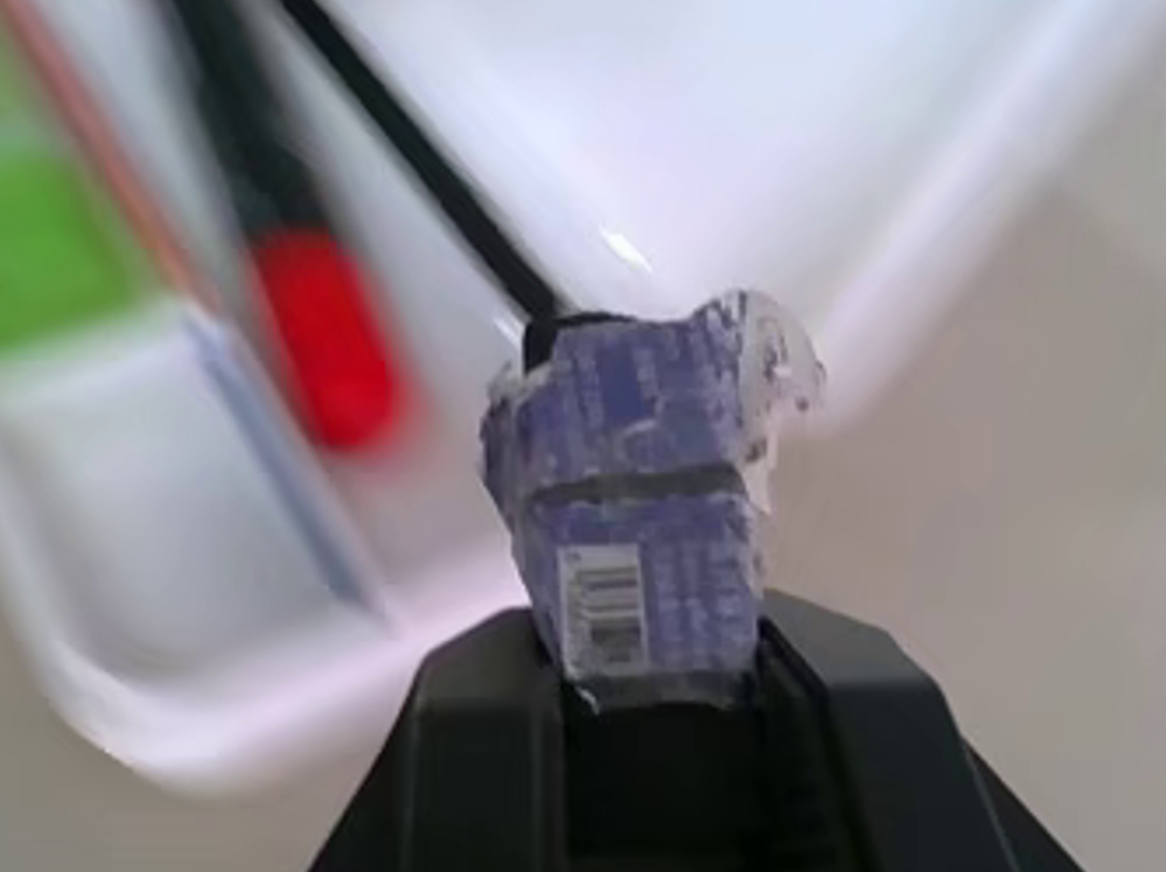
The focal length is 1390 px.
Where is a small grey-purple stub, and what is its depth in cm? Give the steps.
Position in the image: (642, 495)
Edge pixels: (583, 687), (672, 319)
Apparent size = √((672 − 583)² + (687 − 319)²) = 379 px
True size ≈ 2.4 cm
Depth = focal length × true size / apparent size = 1390 × 2.4 / 379 = 8.8 cm
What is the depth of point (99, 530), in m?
0.20
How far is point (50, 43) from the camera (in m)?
0.24
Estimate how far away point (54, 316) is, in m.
0.21
